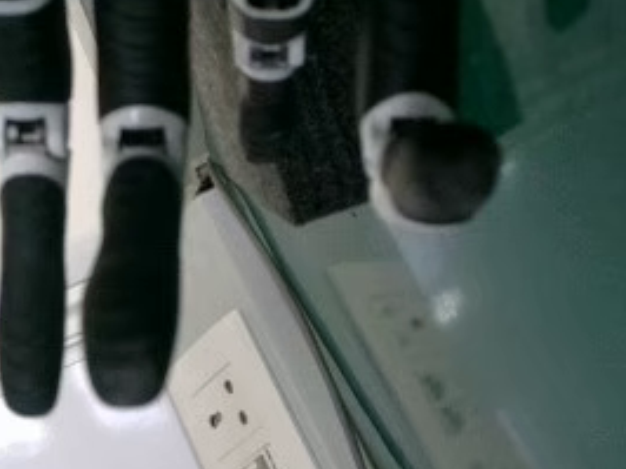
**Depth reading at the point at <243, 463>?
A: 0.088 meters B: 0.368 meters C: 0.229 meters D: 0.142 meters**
C

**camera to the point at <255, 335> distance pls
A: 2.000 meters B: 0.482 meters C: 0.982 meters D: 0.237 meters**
D

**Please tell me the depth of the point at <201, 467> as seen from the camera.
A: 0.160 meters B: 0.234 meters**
B

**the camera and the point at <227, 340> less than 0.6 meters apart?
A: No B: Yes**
B

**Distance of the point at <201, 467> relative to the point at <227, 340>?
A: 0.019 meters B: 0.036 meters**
B

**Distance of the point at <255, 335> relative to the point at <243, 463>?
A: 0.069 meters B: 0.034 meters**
B

